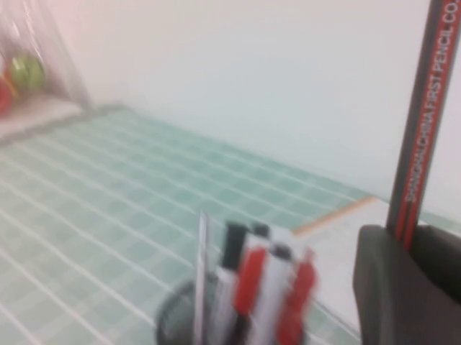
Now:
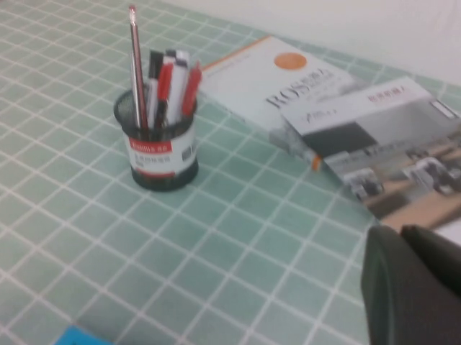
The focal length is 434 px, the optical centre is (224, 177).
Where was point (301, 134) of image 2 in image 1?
out of view
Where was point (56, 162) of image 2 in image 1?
out of view
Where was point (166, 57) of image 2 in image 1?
[251, 236]
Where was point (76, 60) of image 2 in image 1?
[119, 209]
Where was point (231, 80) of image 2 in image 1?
[327, 258]
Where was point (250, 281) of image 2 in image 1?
out of view
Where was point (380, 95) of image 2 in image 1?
out of view
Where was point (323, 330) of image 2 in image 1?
out of view
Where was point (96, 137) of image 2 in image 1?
[121, 337]
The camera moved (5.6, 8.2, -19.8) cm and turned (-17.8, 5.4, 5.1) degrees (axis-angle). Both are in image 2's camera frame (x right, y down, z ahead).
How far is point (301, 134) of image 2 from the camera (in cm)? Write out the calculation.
Match in image 1: out of view, so can't triangulate
Depth by eye ≈ 56.7 cm
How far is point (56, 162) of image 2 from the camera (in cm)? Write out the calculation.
Match in image 1: out of view, so can't triangulate
Depth by eye ≈ 56.6 cm
